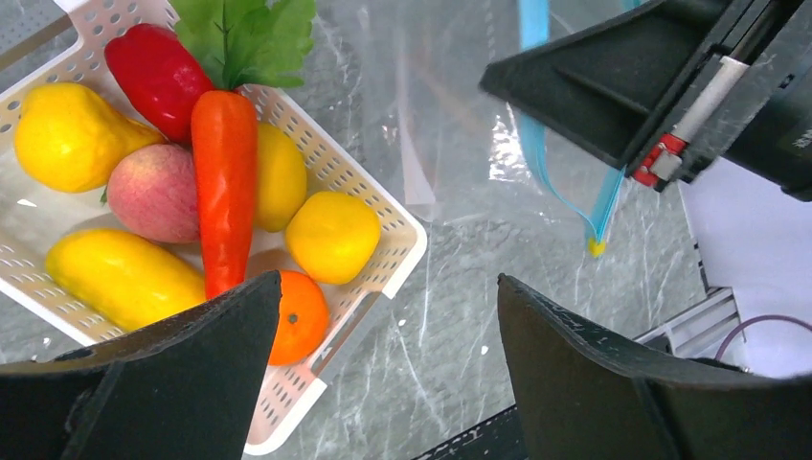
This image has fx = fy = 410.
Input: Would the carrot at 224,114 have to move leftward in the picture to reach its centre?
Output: No
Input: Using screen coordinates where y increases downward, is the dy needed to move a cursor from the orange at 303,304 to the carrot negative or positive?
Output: Negative
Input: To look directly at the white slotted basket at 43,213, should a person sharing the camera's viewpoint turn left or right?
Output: Left
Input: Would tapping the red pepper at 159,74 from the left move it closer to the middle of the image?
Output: Yes
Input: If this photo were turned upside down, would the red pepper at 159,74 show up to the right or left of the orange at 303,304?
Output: Right
